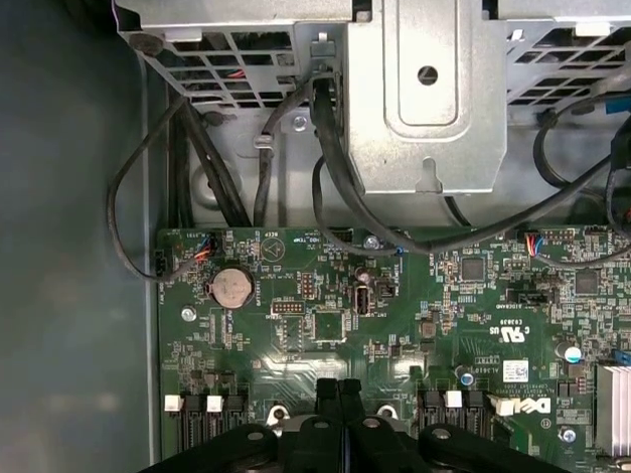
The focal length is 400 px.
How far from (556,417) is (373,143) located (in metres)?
0.18

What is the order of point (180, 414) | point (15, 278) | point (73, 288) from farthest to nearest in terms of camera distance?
1. point (180, 414)
2. point (73, 288)
3. point (15, 278)

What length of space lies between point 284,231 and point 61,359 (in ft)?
0.36

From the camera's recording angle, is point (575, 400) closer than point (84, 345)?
No

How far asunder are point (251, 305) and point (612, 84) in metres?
0.20

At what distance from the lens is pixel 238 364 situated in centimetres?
20.6

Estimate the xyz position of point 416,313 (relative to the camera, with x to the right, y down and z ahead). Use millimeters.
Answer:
(52, 39, 204)

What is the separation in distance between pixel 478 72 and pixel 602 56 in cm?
6.8

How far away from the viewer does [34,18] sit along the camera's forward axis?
0.402 ft

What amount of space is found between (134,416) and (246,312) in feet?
0.23

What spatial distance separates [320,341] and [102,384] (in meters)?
0.10

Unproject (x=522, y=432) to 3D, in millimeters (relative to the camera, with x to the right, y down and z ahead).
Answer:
(91, 86, 173)

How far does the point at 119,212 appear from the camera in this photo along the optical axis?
0.17 m

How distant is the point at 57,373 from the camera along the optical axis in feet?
0.43

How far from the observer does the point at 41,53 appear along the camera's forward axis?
12.6cm

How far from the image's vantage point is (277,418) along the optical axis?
7.91 inches

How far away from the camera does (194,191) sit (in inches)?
8.69

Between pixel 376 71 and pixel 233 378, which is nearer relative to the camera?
pixel 376 71

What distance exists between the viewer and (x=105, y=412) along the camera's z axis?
0.16 meters

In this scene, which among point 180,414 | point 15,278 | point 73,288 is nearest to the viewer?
point 15,278

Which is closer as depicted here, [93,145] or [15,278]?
[15,278]

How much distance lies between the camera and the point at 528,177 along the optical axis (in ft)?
0.70

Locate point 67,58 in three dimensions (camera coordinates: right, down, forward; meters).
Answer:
(-0.086, -0.062, 0.138)
